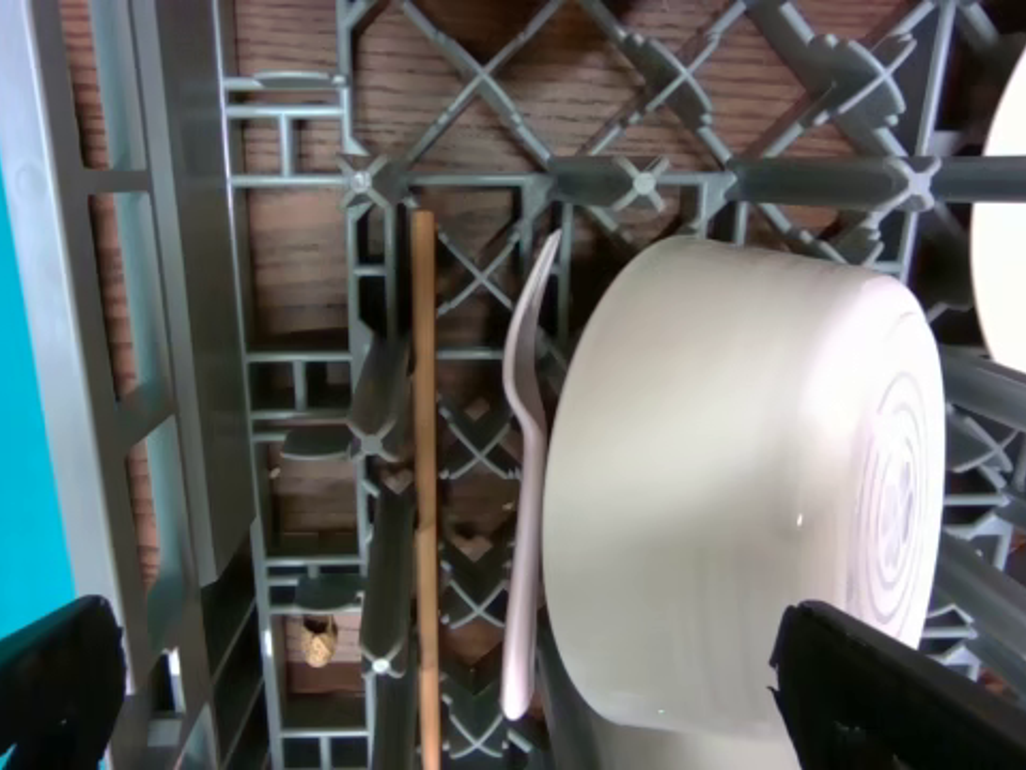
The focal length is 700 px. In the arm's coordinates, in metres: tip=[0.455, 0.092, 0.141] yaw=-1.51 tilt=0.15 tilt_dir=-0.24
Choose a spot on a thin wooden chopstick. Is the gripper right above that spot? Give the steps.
Thin wooden chopstick: pixel (424, 223)
Where the gripper would land: (433, 386)
Offset right in the picture ≈ -0.003 m
Offset up in the picture ≈ 0.047 m
Picture right, in the arm's axes = (cos(yaw), sin(yaw)) = (cos(-1.51), sin(-1.51)) = (0.061, -0.998)
Picture up, in the arm's axes = (-sin(yaw), cos(yaw)) = (0.998, 0.061)
Move = offset right × picture right + offset up × picture up = -0.003 × (0.061, -0.998) + 0.047 × (0.998, 0.061) = (0.047, 0.006) m
Goal = tip + move = (0.455, 0.092) + (0.047, 0.006) = (0.502, 0.098) m
Length of the move = √(0.047² + 0.006²) = 0.047 m
Lined up (within 0.02 m)? 0.047 ≥ 0.02, so no
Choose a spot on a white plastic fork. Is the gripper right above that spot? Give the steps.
White plastic fork: pixel (520, 351)
Where the gripper would land: (433, 386)
Offset right in the picture ≈ 0.024 m
Offset up in the picture ≈ 0.013 m
Picture right, in the arm's axes = (cos(yaw), sin(yaw)) = (cos(-1.51), sin(-1.51)) = (0.061, -0.998)
Picture up, in the arm's axes = (-sin(yaw), cos(yaw)) = (0.998, 0.061)
Move = offset right × picture right + offset up × picture up = 0.024 × (0.061, -0.998) + 0.013 × (0.998, 0.061) = (0.014, -0.023) m
Goal = tip + move = (0.455, 0.092) + (0.014, -0.023) = (0.469, 0.069) m
Length of the move = √(0.014² + (-0.023)²) = 0.027 m
Lined up (within 0.02 m)? 0.027 ≥ 0.02, so no
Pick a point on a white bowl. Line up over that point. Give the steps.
White bowl: pixel (747, 467)
Where the gripper would land: (433, 386)
Offset right in the picture ≈ 0.052 m
Offset up in the picture ≈ 0.013 m (as if seen from straight overhead; perspective puts the point's pixel below the landing spot)
Picture right, in the arm's axes = (cos(yaw), sin(yaw)) = (cos(-1.51), sin(-1.51)) = (0.061, -0.998)
Picture up, in the arm's axes = (-sin(yaw), cos(yaw)) = (0.998, 0.061)
Move = offset right × picture right + offset up × picture up = 0.052 × (0.061, -0.998) + 0.013 × (0.998, 0.061) = (0.016, -0.051) m
Goal = tip + move = (0.455, 0.092) + (0.016, -0.051) = (0.471, 0.041) m
Length of the move = √(0.016² + (-0.051)²) = 0.053 m
Lined up to begin with (within 0.02 m)? 0.053 ≥ 0.02, so no
